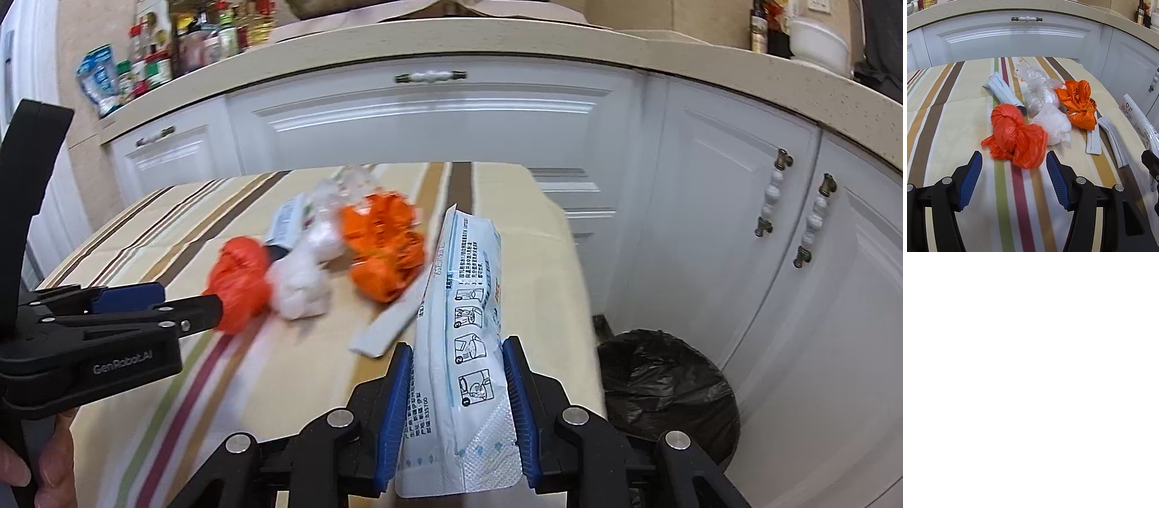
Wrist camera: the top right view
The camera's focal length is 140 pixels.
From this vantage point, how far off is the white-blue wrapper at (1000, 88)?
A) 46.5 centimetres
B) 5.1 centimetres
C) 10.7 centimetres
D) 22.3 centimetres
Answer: D)
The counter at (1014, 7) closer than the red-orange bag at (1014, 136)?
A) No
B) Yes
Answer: A)
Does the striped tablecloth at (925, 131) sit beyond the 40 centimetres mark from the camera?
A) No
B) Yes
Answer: A)
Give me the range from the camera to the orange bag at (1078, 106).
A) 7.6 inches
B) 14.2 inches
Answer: A)
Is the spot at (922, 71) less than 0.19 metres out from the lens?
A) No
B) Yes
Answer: A)
